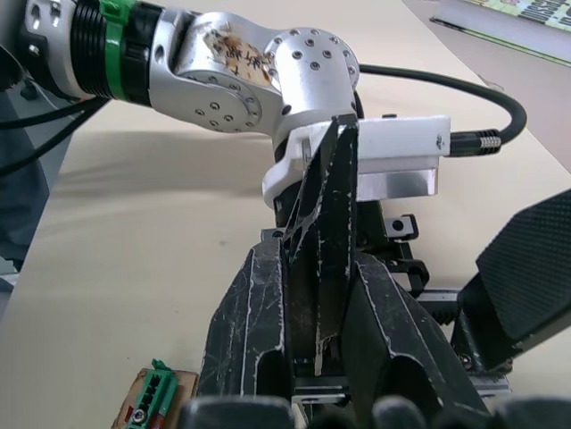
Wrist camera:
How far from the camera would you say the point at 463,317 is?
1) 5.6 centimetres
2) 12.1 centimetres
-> 2
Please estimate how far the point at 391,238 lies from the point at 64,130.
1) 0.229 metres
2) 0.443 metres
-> 1
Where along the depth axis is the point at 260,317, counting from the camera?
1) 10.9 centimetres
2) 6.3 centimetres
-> 2
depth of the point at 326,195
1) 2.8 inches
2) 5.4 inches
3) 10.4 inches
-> 1
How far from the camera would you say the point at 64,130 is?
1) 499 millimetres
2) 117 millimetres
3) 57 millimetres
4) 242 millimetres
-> 4
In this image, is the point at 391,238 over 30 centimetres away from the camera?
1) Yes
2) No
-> 2
